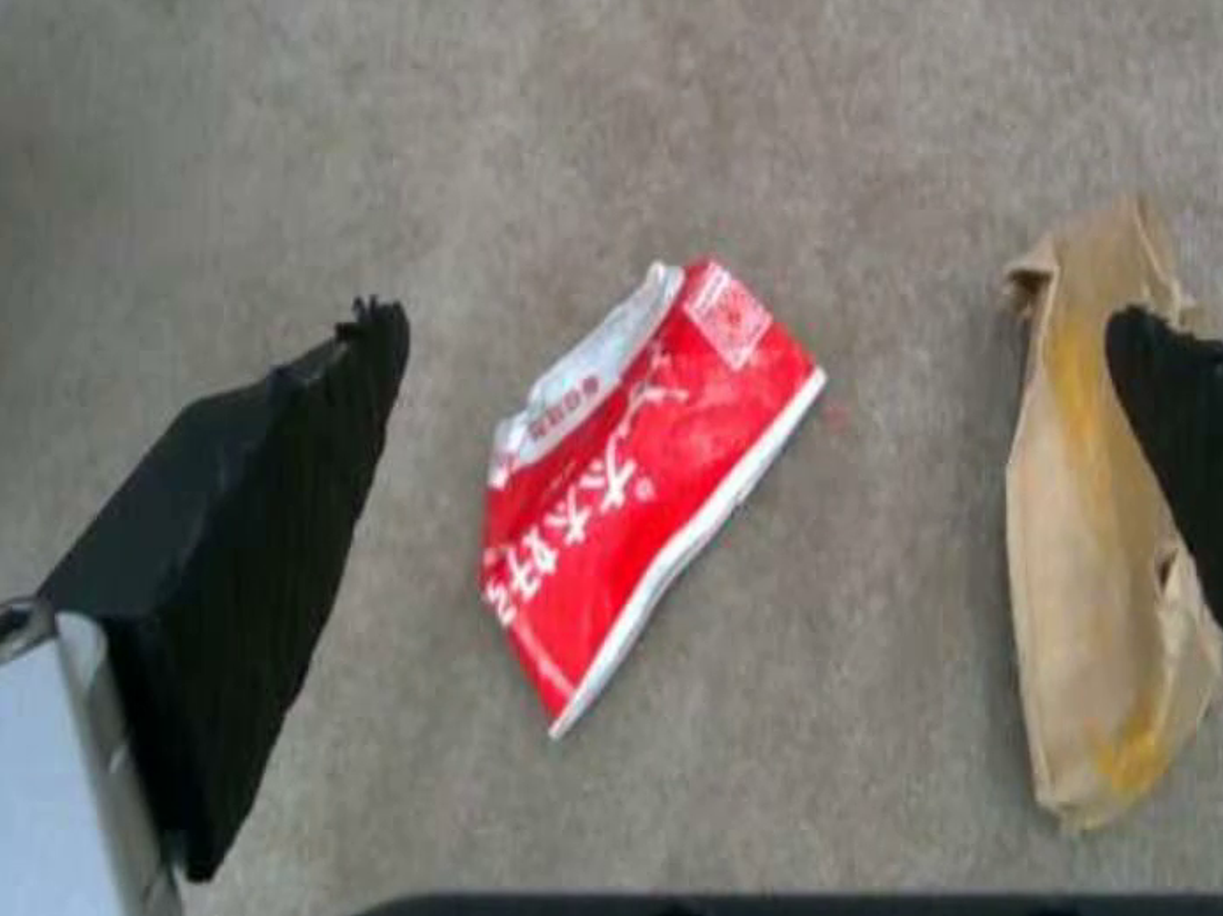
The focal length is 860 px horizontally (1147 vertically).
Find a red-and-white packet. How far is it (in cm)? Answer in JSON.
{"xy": [651, 430], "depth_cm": 36.6}
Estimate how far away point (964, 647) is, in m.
0.34
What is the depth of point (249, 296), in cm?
42.9
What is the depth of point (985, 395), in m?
0.38
